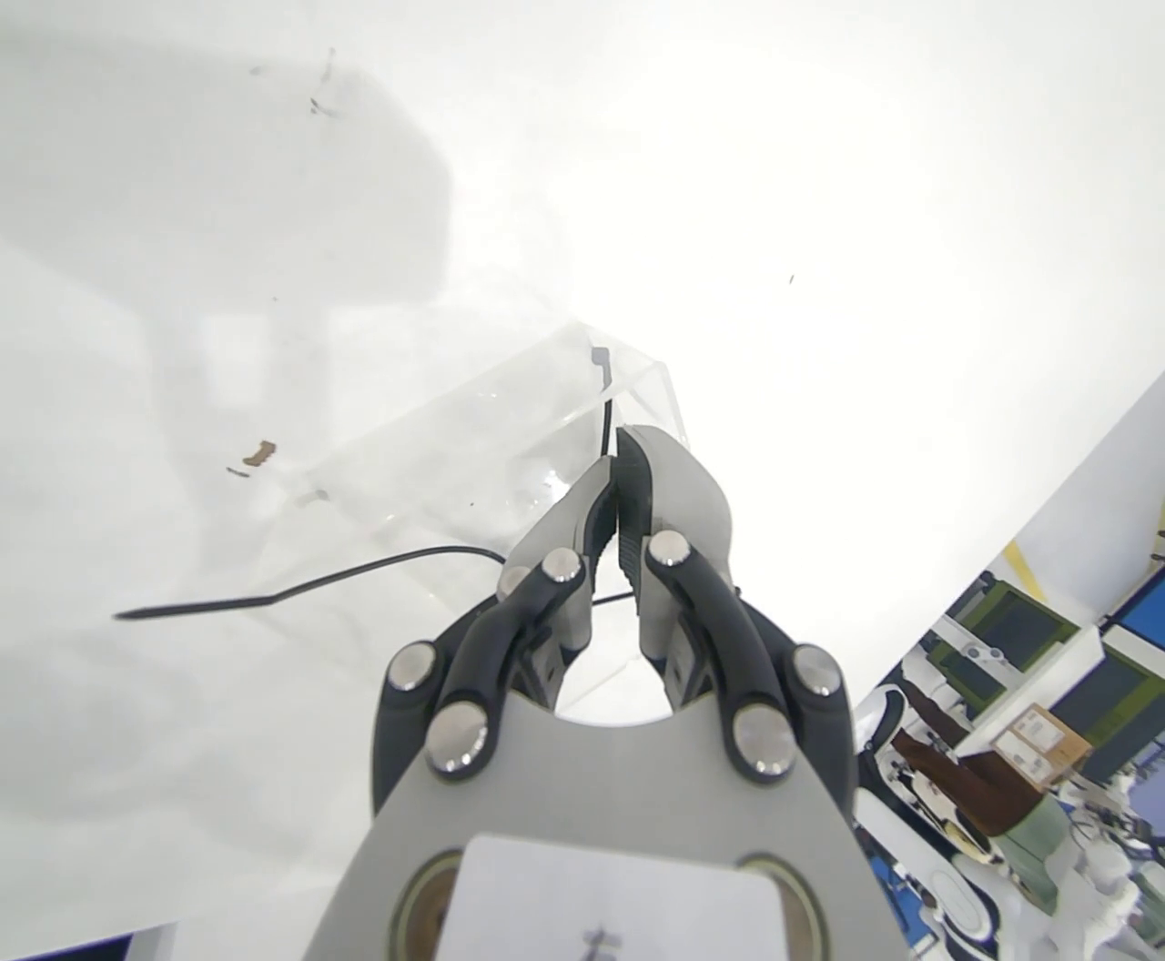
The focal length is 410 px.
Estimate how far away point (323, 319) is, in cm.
9.4
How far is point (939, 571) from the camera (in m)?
0.330
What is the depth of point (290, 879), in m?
0.175
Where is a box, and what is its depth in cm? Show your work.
Pixel: (1038, 745)
Opposite edges: (1017, 770), (1063, 724)
Size in pixels = √((1063 - 1017)² + (770 - 724)²) = 65 px
Actual size ≈ 22.1 cm
Depth = focal length · actual size / size in pixels = 410 · 22.1 / 65 = 139.4 cm
